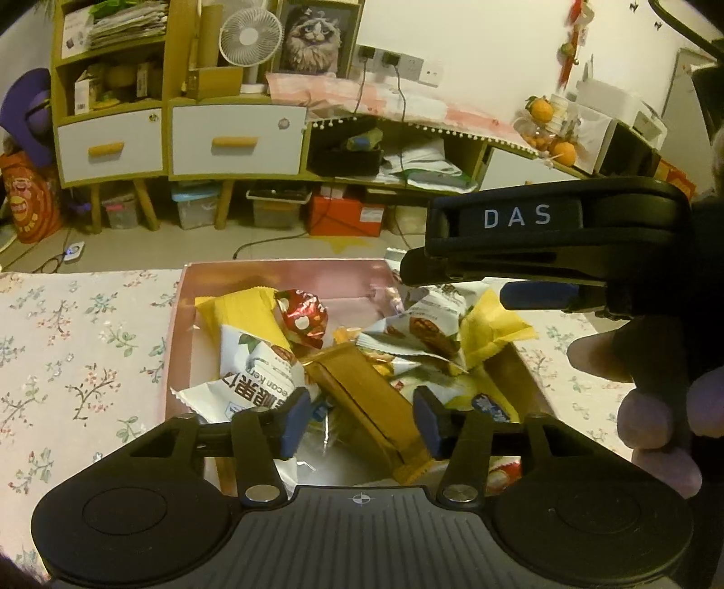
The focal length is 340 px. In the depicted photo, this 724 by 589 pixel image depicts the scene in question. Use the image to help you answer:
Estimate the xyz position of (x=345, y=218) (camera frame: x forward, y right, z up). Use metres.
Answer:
(1.006, -0.055, 0.289)

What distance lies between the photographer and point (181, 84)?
666mm

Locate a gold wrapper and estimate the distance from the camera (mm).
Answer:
(362,398), 187 mm

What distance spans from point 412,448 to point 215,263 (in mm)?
205

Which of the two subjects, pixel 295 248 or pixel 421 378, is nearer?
pixel 421 378

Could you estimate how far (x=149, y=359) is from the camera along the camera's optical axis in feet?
0.75

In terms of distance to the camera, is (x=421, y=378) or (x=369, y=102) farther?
(x=369, y=102)

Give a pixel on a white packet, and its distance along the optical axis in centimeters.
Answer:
[253, 375], 15.5 centimeters

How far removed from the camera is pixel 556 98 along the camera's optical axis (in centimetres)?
101.2

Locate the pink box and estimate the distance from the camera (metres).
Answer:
[181, 312], 0.224 metres

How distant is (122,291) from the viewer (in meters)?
0.27

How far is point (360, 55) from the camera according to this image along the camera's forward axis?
864 mm

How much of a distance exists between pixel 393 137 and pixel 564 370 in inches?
33.12

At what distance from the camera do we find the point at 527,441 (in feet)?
0.26

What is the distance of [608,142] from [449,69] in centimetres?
65.5

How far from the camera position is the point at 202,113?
2.234 ft

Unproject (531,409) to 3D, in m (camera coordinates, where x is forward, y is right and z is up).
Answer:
(0.225, 0.127, -0.072)

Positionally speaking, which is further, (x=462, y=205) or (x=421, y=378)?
(x=421, y=378)

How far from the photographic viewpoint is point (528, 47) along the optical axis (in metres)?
0.89

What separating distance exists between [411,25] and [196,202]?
0.92m
